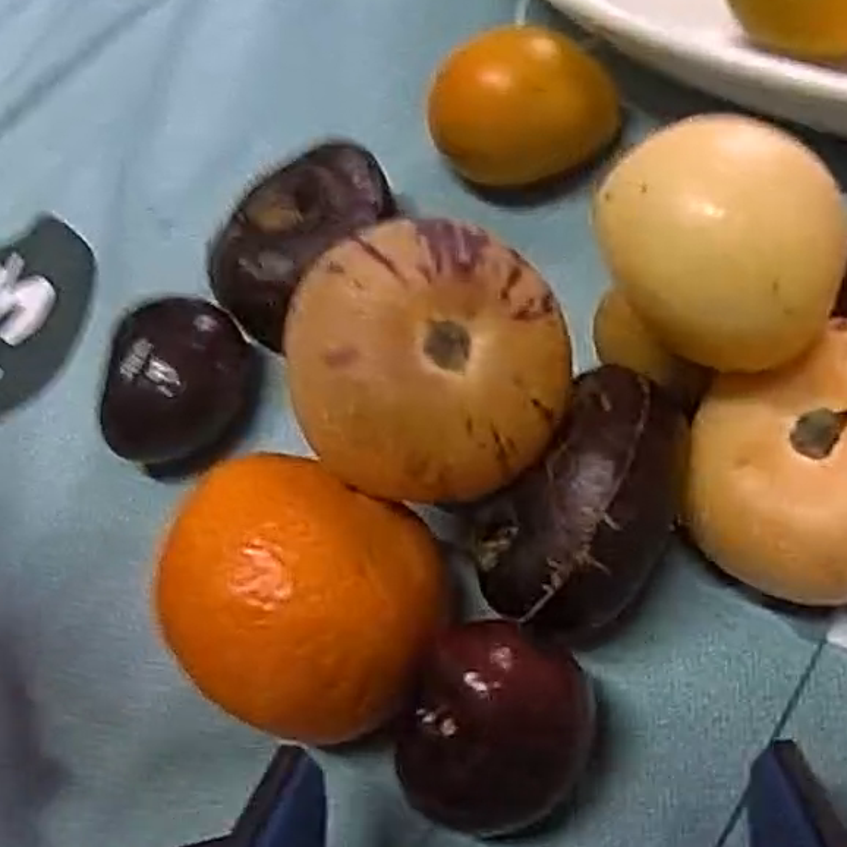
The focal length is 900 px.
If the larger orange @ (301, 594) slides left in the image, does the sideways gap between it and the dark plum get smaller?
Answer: no
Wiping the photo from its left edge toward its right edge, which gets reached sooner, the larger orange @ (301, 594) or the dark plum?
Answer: the larger orange
